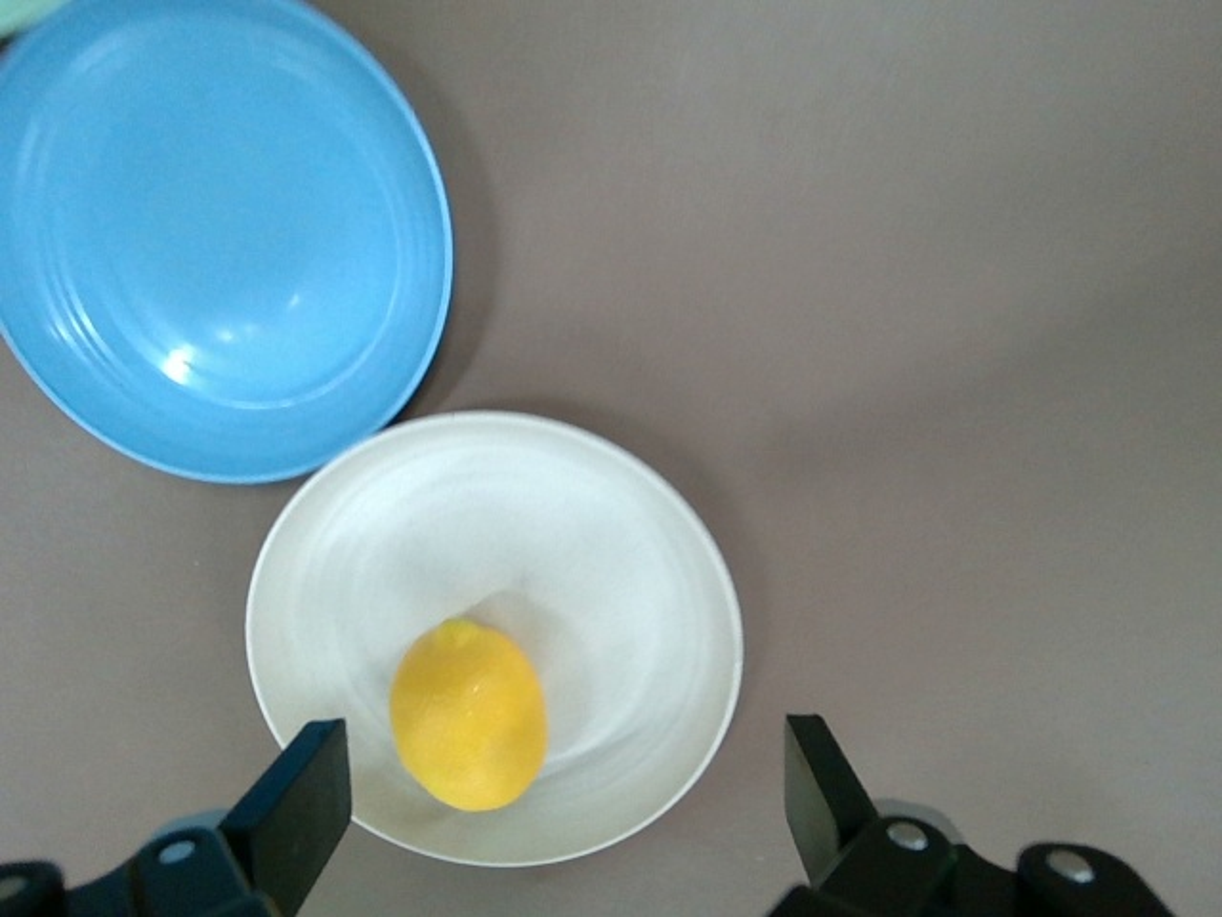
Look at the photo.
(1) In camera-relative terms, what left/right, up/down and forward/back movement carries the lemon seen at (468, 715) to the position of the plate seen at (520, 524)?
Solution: right 1.6 centimetres, then up 7.4 centimetres, then forward 3.8 centimetres
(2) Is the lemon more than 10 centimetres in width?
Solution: nope
